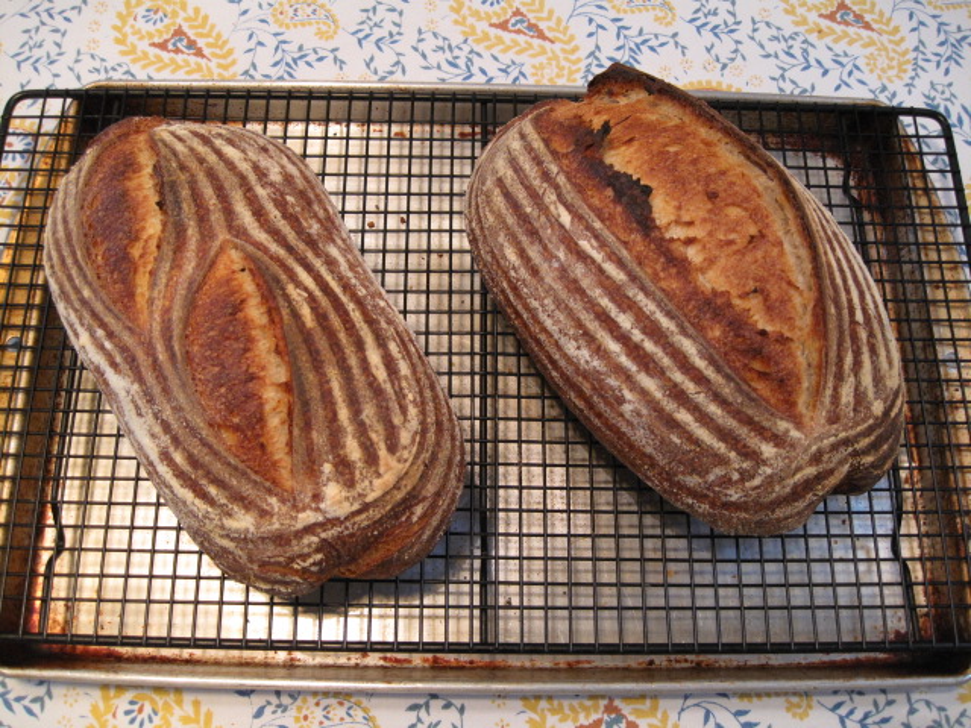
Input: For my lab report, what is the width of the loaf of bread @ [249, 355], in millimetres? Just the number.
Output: 129
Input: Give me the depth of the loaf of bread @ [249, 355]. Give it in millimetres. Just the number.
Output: 447
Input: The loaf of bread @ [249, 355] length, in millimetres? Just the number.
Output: 235
